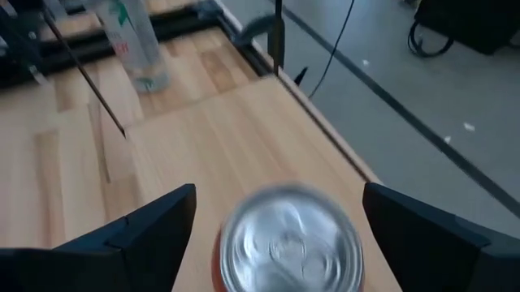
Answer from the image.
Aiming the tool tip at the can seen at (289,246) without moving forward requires 0.1 inches to the right and 0.7 inches down.
